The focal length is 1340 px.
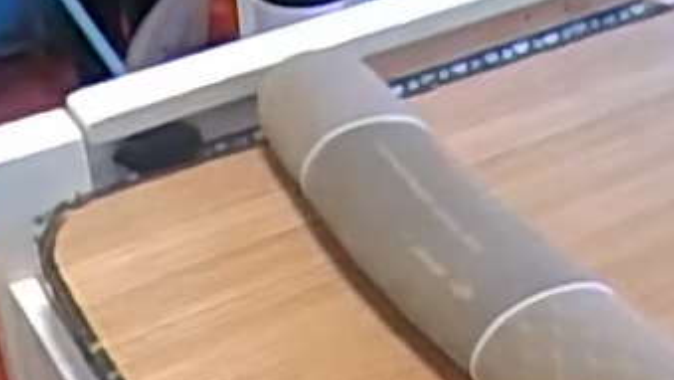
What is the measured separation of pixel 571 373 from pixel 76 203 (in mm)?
462

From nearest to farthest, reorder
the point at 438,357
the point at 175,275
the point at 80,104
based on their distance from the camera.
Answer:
1. the point at 438,357
2. the point at 175,275
3. the point at 80,104

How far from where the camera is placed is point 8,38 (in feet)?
6.724

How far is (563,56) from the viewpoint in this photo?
128.9 centimetres

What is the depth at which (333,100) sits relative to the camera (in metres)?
1.200

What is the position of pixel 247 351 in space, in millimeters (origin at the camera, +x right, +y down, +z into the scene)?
(-65, 117, 970)

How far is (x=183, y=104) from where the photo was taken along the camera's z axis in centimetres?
113.6

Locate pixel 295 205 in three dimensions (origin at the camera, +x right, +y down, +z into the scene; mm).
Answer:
(-33, 13, 1066)

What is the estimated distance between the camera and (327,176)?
1.051 m

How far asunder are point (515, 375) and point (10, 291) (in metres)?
0.493

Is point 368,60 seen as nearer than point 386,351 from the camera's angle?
No

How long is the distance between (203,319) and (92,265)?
0.329 feet

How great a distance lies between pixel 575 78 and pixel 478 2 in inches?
4.61

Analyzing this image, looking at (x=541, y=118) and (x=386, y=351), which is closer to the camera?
(x=386, y=351)

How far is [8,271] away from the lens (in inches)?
44.53

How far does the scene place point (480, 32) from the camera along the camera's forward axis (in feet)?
4.207

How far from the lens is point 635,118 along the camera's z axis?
1.221 meters

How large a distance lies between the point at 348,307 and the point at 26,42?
1.221m

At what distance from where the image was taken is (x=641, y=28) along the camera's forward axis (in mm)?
1345

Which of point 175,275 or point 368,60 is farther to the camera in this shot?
point 368,60

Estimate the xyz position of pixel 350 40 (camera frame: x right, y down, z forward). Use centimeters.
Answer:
(1.3, -13.4, 120.2)

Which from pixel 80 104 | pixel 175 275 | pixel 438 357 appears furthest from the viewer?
pixel 80 104

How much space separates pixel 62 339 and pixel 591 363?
0.438 metres
